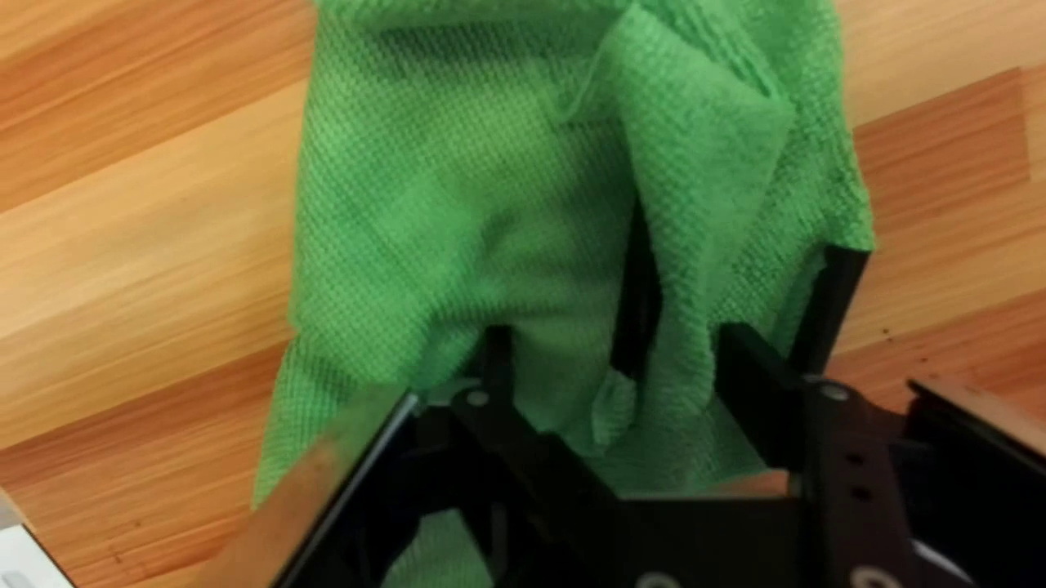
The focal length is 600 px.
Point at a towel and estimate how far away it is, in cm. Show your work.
Position in the image: (510, 115)
Opposite edges: (295, 249), (822, 249)
Span in pixels = 822 - 295 = 527 px
True span ≈ 13.4 cm
Distance = focal length * true span / span in pixels = 600 * 13.4 / 527 = 15.3 cm
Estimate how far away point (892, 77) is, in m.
0.144
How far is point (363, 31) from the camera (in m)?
0.136
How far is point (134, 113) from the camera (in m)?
0.148
